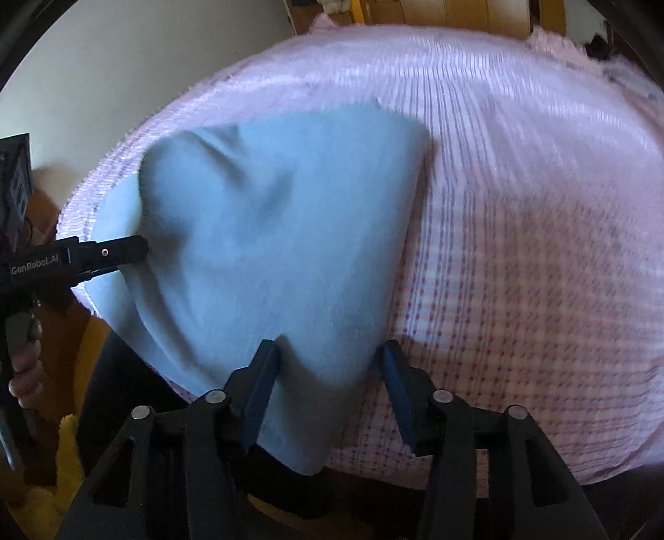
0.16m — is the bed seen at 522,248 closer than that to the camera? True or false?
true
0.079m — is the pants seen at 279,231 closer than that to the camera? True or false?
false
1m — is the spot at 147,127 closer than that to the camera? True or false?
true
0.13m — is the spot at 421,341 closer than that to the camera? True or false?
true
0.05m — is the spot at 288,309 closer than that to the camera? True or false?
false
